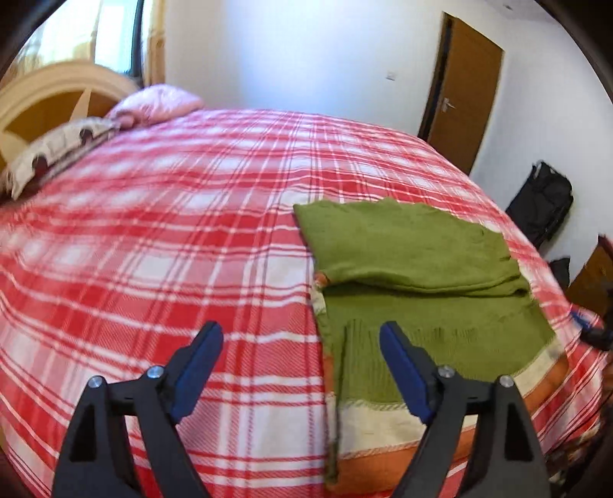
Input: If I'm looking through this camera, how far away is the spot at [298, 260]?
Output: Close to 272 mm.
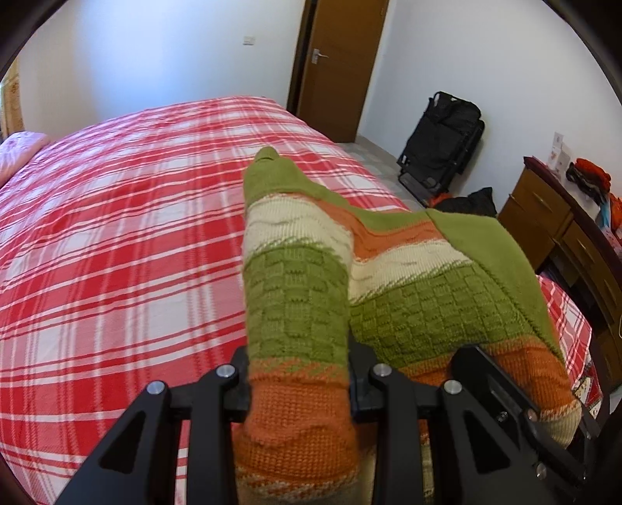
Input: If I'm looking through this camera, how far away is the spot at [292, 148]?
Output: Close to 483 mm.
